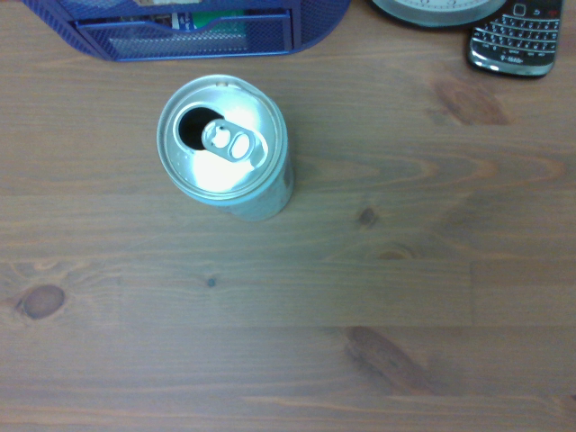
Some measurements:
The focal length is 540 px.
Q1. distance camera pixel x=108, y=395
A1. Roughly 37.9 centimeters from the viewpoint.

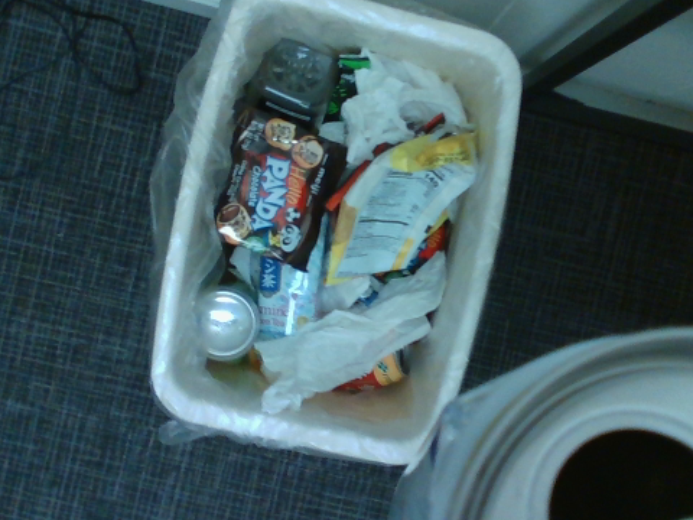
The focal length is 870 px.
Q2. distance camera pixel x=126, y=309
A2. Roughly 90.7 centimeters from the viewpoint.

